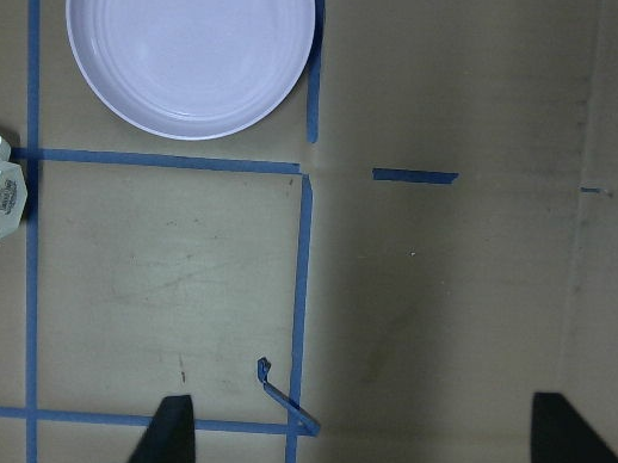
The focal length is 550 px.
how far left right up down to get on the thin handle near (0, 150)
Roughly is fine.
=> 280 millimeters left / 67 millimeters up
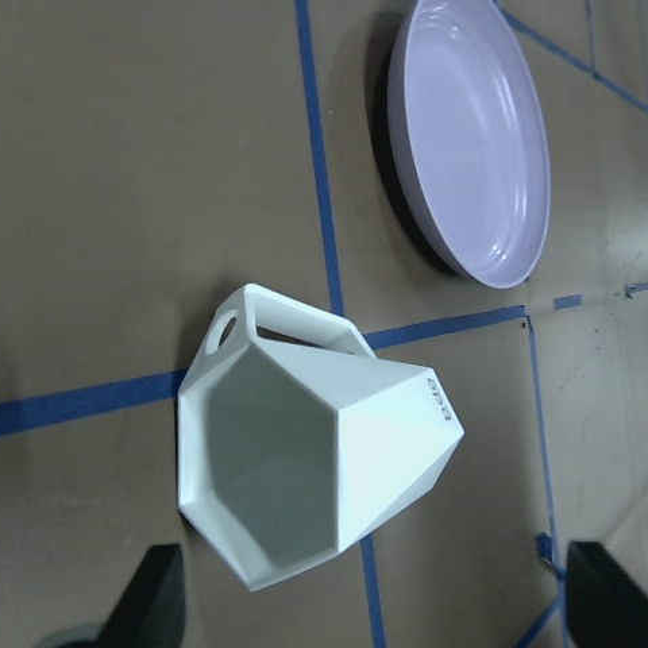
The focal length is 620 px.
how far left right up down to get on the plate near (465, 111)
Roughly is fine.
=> 81 millimeters right / 176 millimeters up
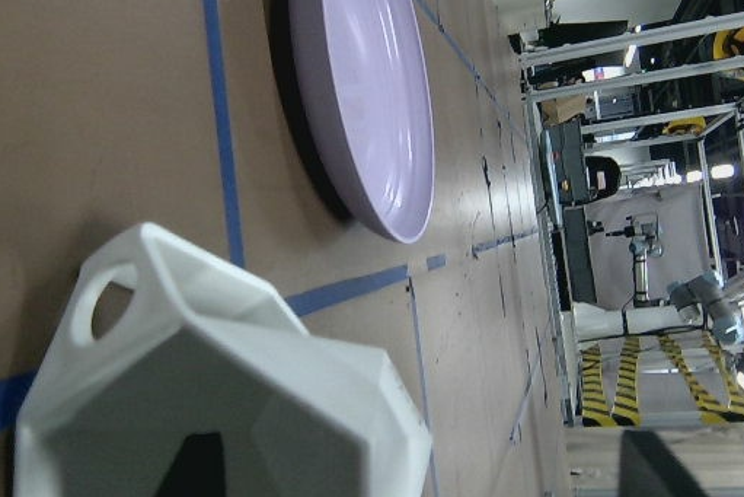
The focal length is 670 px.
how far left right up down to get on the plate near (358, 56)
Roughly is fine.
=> 21 millimeters left / 117 millimeters up
